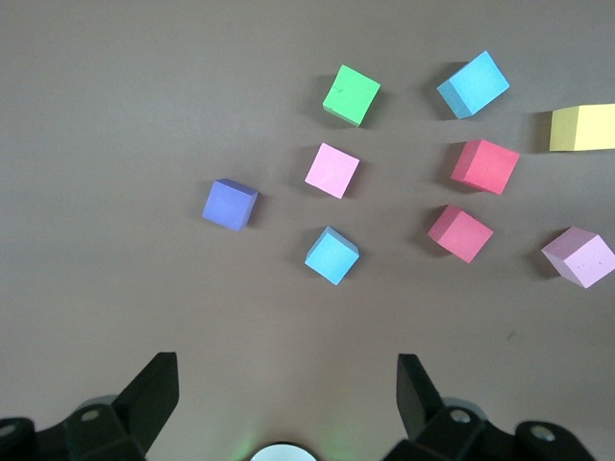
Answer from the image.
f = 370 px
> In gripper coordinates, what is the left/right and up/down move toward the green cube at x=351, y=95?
6.6 cm right and 22.3 cm up
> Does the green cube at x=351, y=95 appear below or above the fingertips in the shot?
above
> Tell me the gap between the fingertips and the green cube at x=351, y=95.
roughly 44.0 cm
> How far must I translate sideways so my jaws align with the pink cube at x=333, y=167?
4.3 cm right
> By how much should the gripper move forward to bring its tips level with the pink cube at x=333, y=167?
roughly 38.8 cm
